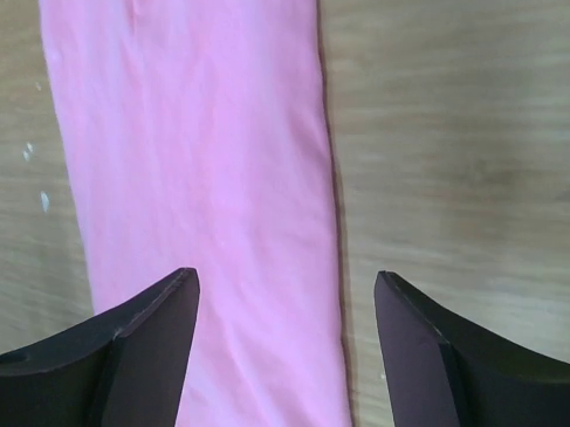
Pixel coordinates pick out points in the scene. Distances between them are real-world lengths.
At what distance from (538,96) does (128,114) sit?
228 millimetres

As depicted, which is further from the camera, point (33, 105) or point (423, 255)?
point (33, 105)

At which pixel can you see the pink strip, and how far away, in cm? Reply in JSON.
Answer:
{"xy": [197, 124], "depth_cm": 26.1}

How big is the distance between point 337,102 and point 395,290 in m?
0.12

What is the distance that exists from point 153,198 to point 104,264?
8.4 cm

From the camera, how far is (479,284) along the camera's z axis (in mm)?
196

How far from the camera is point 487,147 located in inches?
7.27

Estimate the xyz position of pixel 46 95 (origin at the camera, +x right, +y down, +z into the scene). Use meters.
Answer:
(-0.178, -0.088, 0.345)

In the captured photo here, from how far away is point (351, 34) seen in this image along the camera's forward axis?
0.21 metres

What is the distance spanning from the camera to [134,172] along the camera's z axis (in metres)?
0.30

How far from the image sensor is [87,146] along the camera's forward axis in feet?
1.05

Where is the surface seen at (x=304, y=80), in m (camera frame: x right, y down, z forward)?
(0.010, -0.063, 0.219)

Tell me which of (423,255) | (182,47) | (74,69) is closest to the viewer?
(423,255)

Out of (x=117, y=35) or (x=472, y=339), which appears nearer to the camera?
(x=472, y=339)

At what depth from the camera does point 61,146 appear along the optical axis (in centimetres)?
34.7

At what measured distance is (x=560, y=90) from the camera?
16.7cm

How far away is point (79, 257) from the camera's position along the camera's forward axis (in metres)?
0.36

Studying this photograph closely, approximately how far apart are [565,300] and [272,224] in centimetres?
13.9
